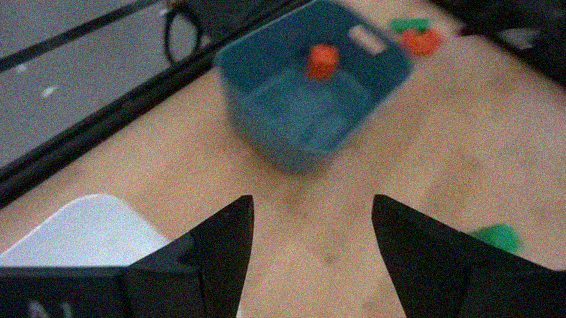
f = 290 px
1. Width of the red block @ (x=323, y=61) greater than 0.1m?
no
